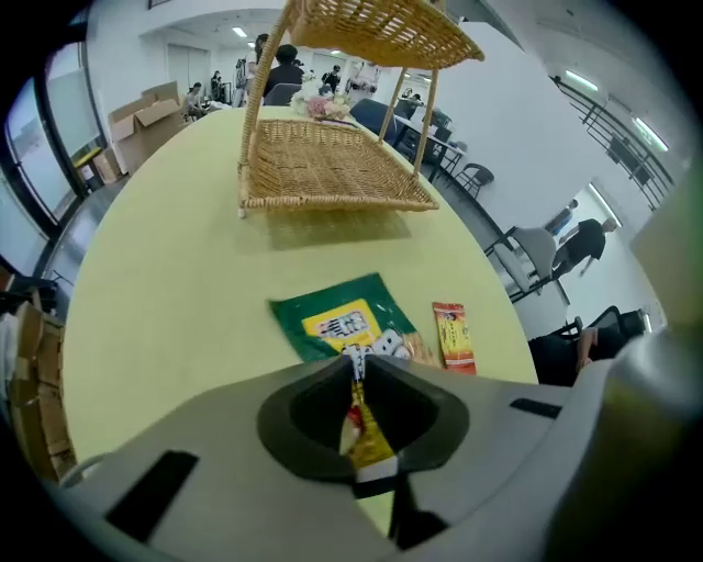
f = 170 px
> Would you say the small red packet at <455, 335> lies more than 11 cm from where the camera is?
yep
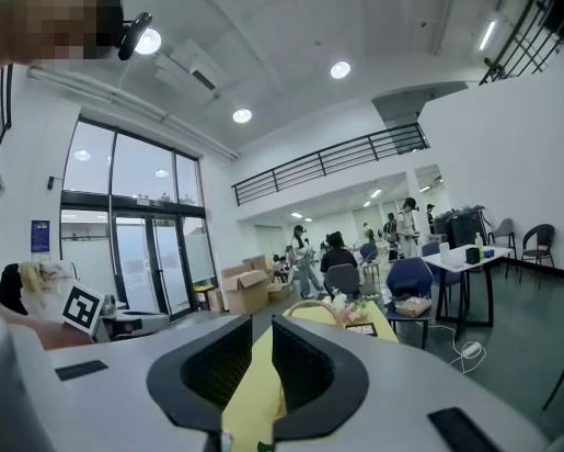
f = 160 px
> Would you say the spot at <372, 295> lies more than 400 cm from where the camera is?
nope
